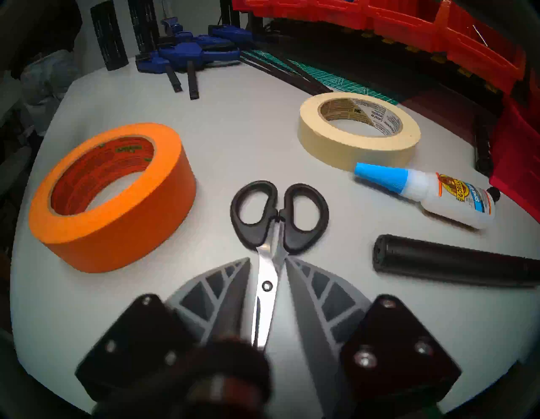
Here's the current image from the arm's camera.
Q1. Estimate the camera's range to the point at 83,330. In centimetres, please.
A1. 9.2 cm from the camera.

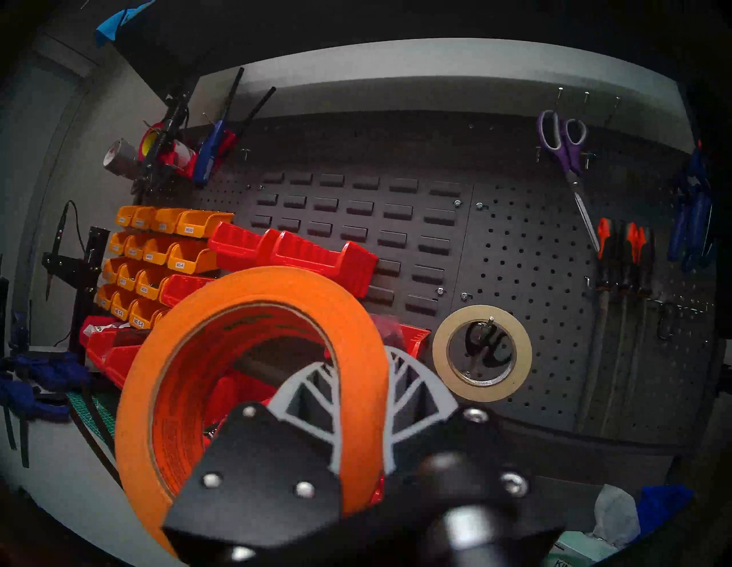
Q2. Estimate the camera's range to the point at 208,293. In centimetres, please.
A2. 12.4 cm from the camera.

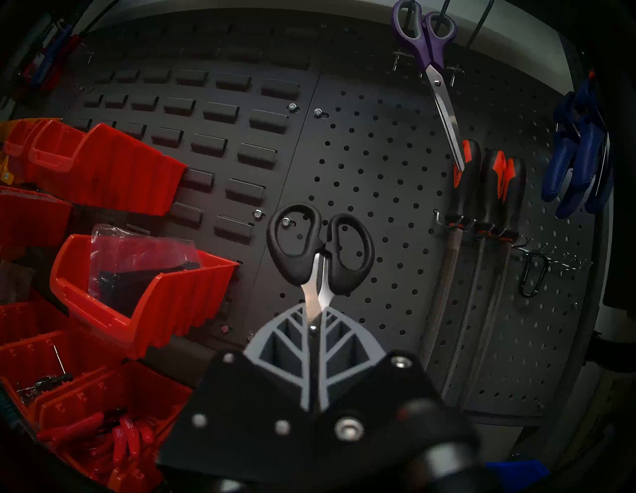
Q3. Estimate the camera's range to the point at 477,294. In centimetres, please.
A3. 27.4 cm from the camera.

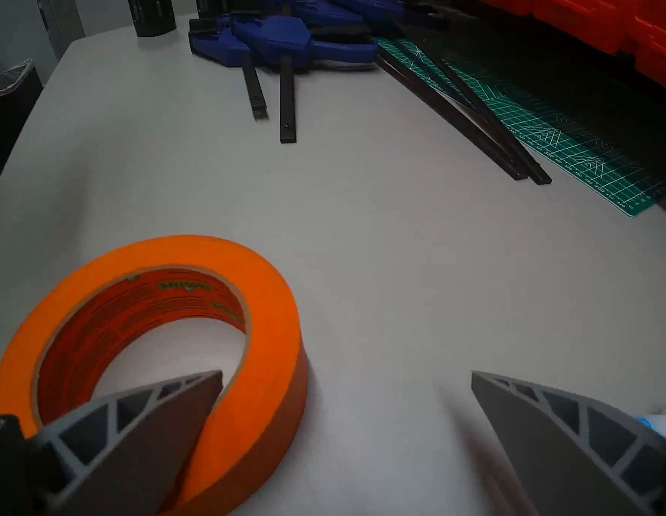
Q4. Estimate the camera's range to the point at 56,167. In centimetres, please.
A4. 28.2 cm from the camera.

